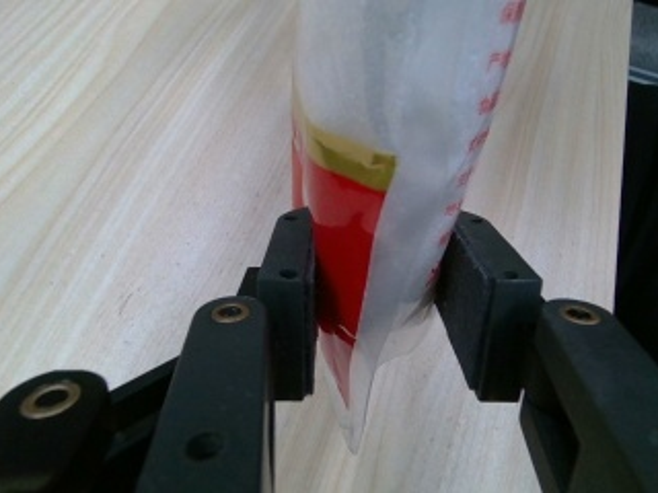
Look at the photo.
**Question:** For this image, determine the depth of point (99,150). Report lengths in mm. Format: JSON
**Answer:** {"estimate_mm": 203}

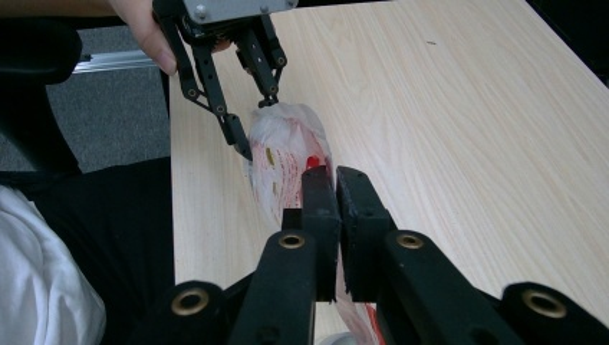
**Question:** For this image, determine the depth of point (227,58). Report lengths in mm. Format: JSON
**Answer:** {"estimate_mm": 426}

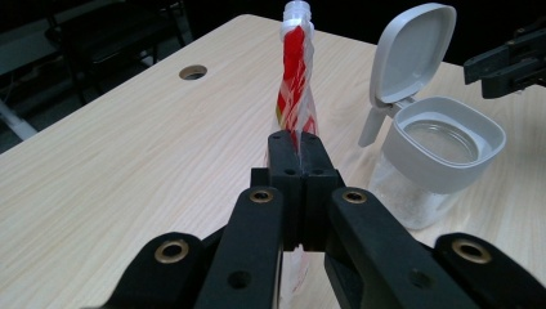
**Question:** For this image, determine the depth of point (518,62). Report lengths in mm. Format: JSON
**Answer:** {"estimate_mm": 235}

